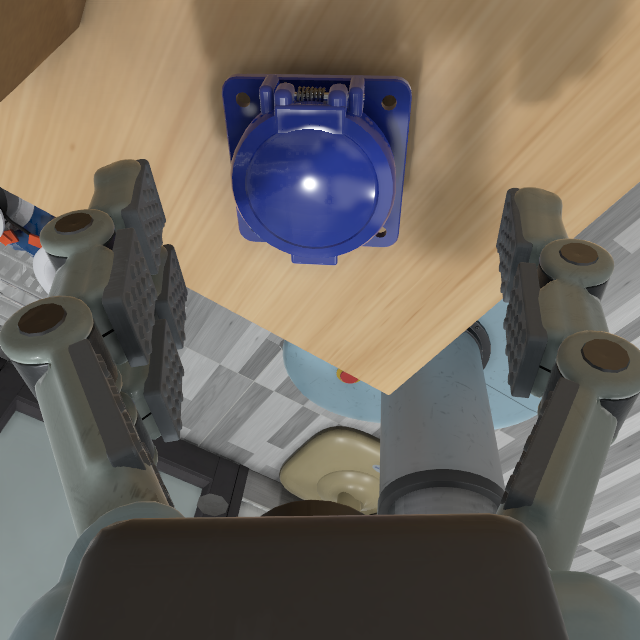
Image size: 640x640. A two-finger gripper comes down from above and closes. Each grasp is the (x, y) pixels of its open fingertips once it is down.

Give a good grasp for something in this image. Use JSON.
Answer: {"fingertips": [[207, 146], [436, 154]]}

